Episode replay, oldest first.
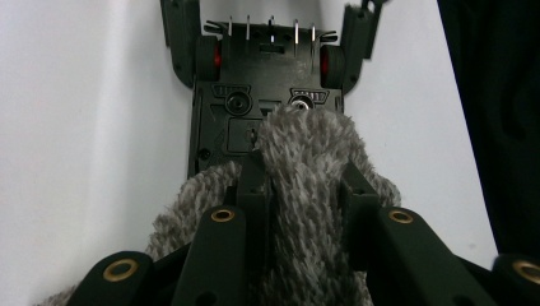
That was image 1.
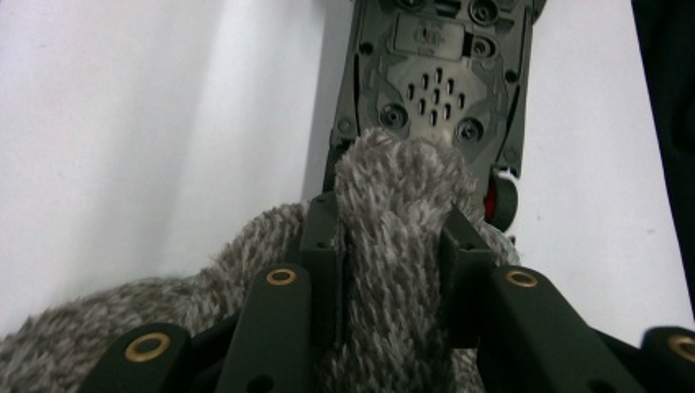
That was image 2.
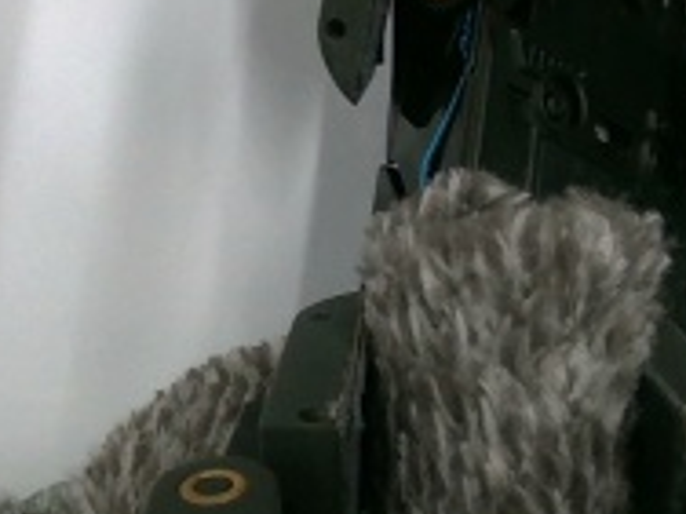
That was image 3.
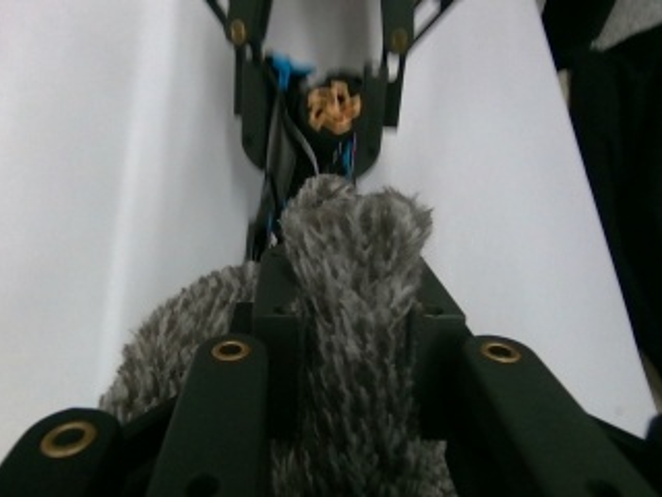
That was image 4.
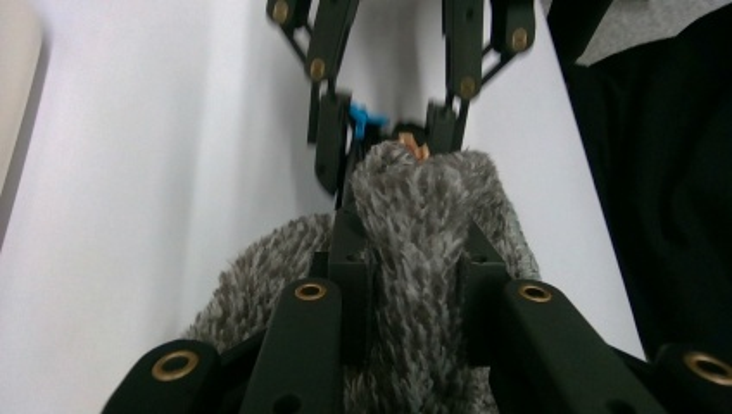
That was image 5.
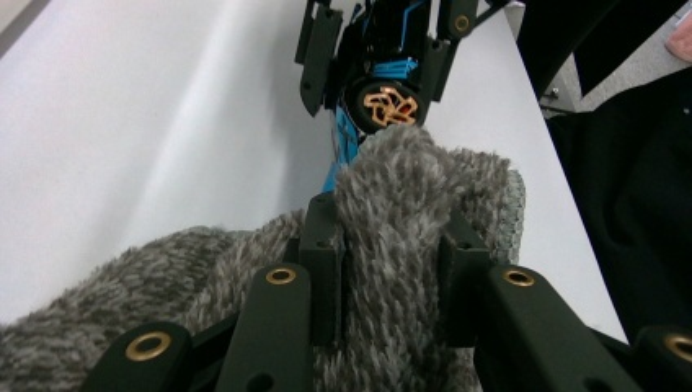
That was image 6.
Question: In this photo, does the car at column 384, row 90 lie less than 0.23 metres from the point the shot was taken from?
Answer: Yes

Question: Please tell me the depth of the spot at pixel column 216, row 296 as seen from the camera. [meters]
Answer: Around 0.09 metres

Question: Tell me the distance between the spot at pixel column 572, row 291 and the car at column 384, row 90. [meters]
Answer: Around 0.13 metres

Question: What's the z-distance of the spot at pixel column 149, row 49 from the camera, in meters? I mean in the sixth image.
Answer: Around 0.19 metres

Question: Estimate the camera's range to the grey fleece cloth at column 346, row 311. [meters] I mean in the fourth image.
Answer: Around 0.08 metres

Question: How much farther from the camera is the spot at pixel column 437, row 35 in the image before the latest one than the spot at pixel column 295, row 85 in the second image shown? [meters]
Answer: 0.07 metres

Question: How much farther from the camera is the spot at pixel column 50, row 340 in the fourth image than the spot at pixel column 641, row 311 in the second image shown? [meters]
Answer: 0.03 metres

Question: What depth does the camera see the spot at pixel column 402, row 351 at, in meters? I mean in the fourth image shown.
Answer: Around 0.08 metres

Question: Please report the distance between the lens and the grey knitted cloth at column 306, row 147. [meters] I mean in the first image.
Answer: Around 0.08 metres

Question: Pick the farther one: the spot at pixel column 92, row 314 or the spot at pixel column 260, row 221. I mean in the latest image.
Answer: The spot at pixel column 260, row 221

